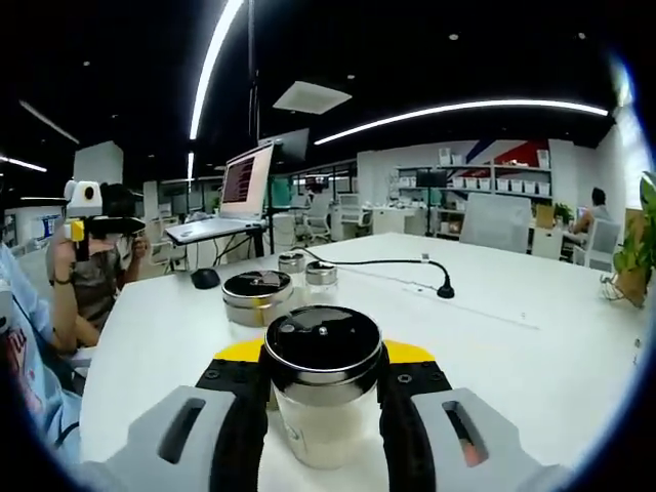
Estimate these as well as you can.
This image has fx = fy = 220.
The distance from the camera to the spot at [434, 372] is 6.7 cm.
The distance from the camera to the spot at [368, 305] is 35.8 cm.
The distance from the camera to the spot at [230, 269] is 57.0 cm.
